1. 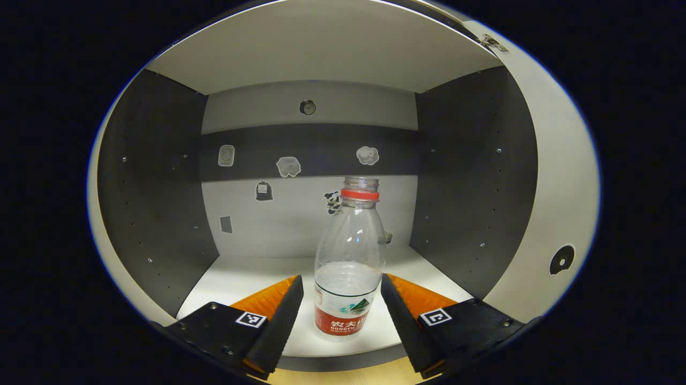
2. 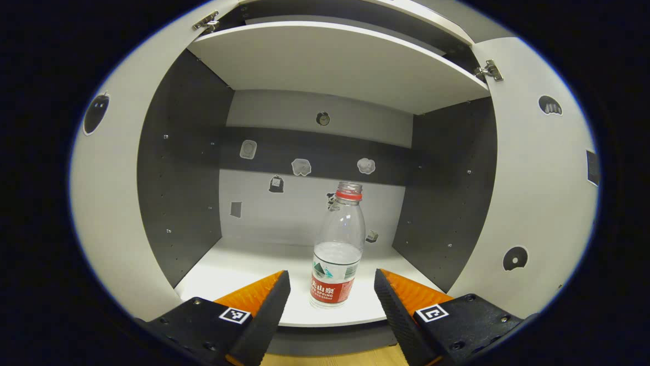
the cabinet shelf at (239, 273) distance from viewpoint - 10.8 inches
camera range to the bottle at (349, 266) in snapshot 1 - 4.8 inches
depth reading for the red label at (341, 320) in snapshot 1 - 4.8 inches
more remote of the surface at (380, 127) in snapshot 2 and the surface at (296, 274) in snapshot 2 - the surface at (380, 127) in snapshot 2
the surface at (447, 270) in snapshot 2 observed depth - 9.4 inches
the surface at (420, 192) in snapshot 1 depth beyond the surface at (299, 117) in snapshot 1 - 2.8 inches
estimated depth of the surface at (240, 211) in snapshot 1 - 12.2 inches
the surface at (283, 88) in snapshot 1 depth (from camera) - 10.5 inches
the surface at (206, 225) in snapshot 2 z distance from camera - 12.6 inches
